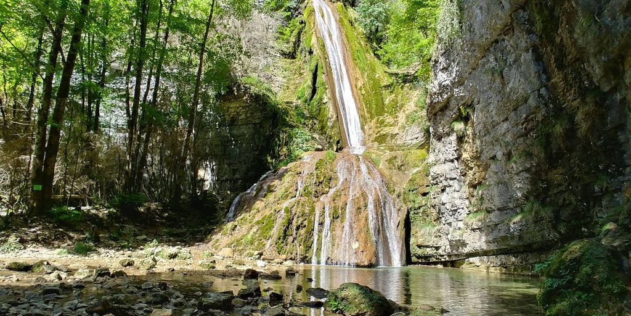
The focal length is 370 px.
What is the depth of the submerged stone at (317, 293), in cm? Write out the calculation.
Endpoints: (305, 290), (327, 295)
True size ≈ 33.3 cm
Size in pixels = √((327 - 305)² + (295 - 290)²) = 23 px
Depth = focal length × true size / size in pixels = 370 × 33.3 / 23 = 535.7 cm
